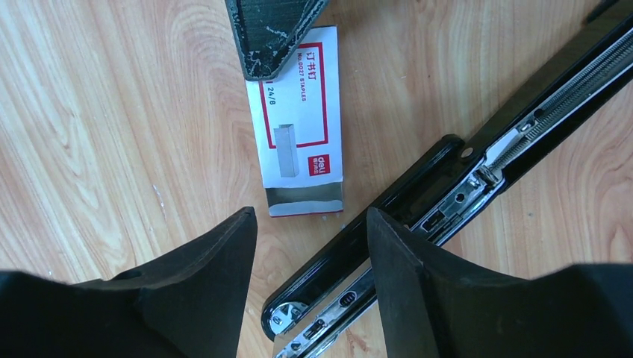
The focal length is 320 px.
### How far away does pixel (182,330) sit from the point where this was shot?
6.7 cm, roughly.

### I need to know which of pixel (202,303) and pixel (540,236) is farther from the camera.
It would be pixel (540,236).

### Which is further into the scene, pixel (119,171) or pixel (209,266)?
That would be pixel (119,171).

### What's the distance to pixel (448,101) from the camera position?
About 15.7 cm.

